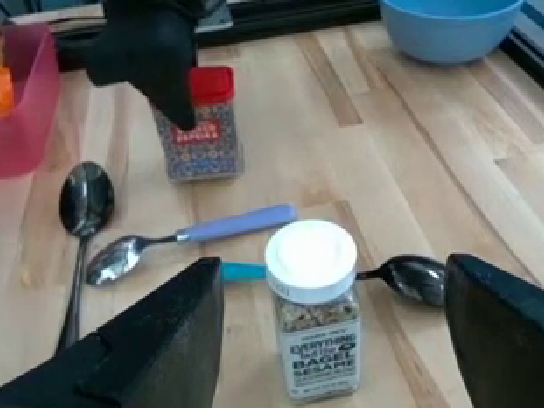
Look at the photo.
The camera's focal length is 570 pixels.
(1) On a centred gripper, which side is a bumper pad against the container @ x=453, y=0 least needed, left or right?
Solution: Left
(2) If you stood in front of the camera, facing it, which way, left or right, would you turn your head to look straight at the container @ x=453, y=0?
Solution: Left
